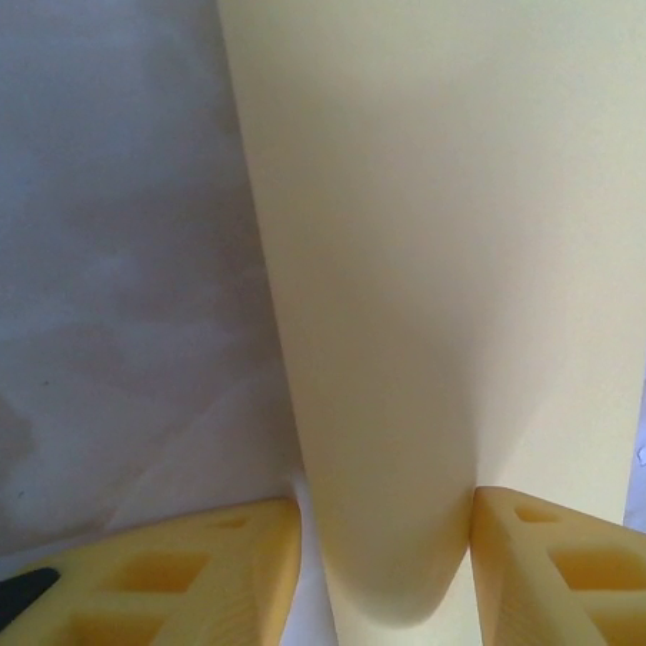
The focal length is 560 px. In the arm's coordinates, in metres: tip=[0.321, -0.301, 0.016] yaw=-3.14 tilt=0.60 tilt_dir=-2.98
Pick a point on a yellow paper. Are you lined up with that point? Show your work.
Yellow paper: at (459, 125)
Where the gripper would land if lowered vertically: (369, 504)
Gap right in the picture ≈ 0.014 m
Gap up in the picture ≈ 0.061 m
Picture right, in the arm's axes = (cos(yaw), sin(yaw)) = (cos(-3.14), sin(-3.14)) = (-1.000, -0.002)
Picture up, in the arm's axes = (-sin(yaw), cos(yaw)) = (0.002, -1.000)
Move = gap right × picture right + gap up × picture up = 0.014 × (-1.000, -0.002) + 0.061 × (0.002, -1.000) = (-0.014, -0.061) m
Goal = tip + move = (0.321, -0.301) + (-0.014, -0.061) = (0.307, -0.362) m
Distance to move = √((-0.014)² + (-0.061)²) = 0.063 m
Lined up (within 0.02 m)? 0.063 ≥ 0.02, so no
